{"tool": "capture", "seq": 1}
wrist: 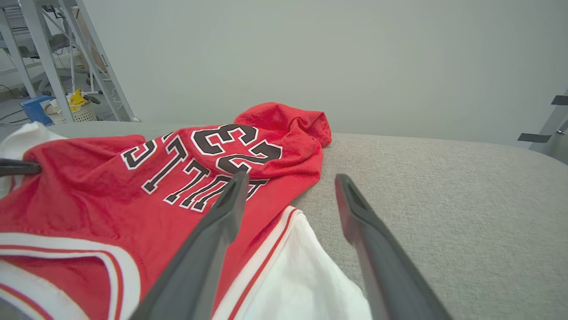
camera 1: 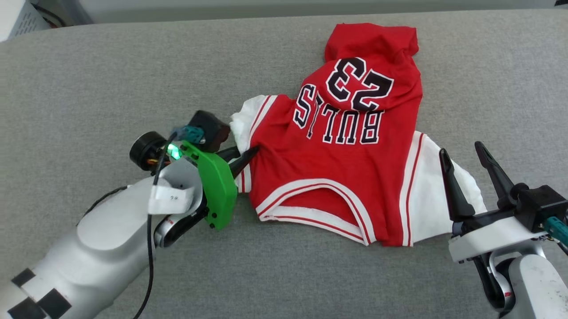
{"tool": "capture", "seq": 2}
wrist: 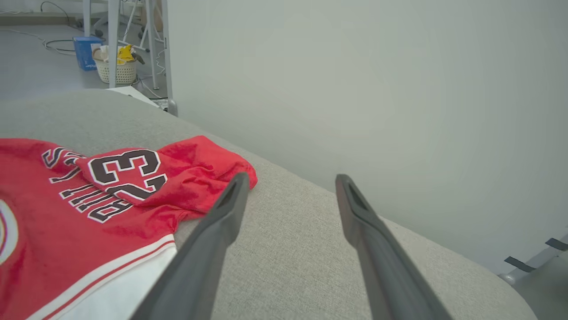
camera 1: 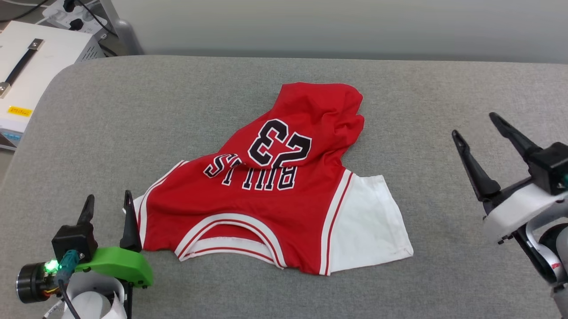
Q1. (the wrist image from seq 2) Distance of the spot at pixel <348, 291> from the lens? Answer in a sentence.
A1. The spot at pixel <348, 291> sits about 26.8 cm away.

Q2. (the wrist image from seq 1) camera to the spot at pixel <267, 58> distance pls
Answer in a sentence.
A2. I'd say 53.7 cm.

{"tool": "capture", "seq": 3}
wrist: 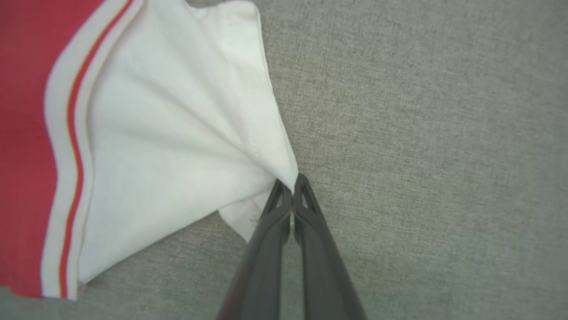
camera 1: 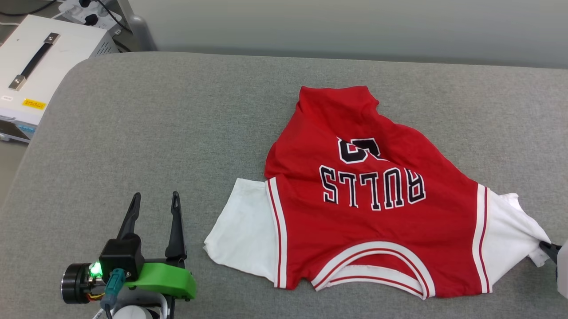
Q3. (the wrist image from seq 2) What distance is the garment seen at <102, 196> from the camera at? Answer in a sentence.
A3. I'd say 28.2 cm.

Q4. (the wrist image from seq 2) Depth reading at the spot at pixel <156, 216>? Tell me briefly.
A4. 26.5 cm from the camera.

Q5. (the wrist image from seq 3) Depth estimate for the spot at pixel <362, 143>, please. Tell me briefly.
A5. 10.2 cm from the camera.

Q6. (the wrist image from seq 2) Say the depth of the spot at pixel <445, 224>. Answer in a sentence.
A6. That's 54.3 cm.

